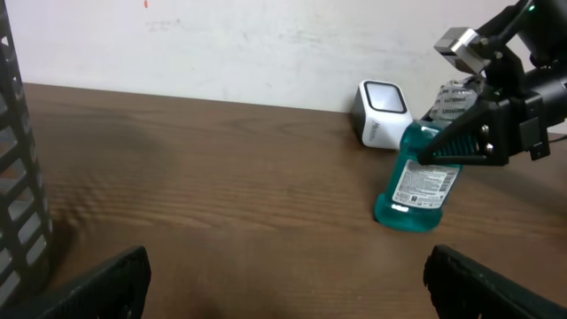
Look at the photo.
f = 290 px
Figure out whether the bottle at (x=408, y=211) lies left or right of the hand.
right
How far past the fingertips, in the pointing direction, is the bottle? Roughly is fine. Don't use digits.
twenty-one centimetres
